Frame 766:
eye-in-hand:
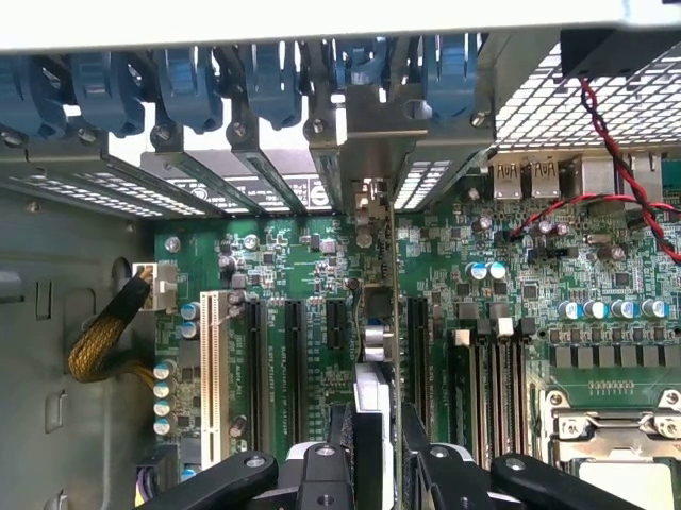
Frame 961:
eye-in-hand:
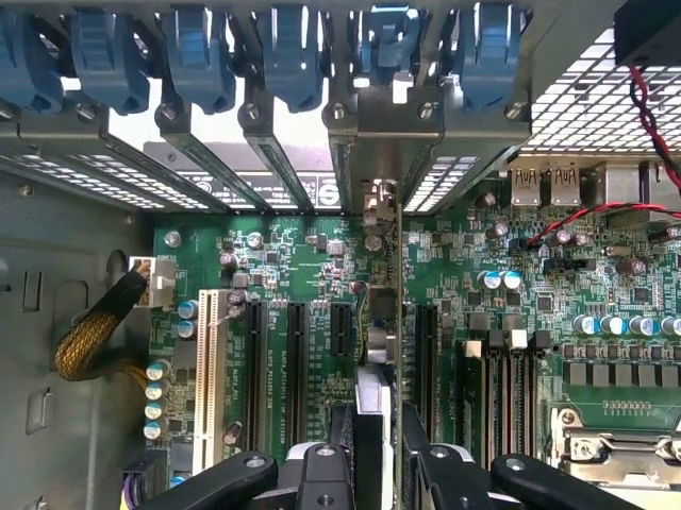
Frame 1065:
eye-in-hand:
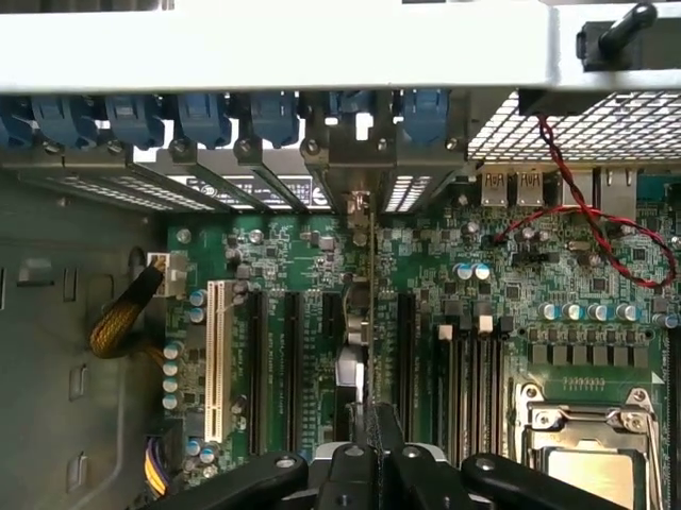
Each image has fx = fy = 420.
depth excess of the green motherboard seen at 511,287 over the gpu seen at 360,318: 5.9 cm
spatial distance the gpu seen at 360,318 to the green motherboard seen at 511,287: 10.3 cm
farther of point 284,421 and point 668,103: point 284,421
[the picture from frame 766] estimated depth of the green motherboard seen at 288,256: 21.8 cm
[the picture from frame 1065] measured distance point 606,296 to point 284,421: 18.8 cm
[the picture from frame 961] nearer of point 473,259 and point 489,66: point 489,66
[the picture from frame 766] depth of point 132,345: 20.2 cm
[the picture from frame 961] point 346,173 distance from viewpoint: 13.1 cm
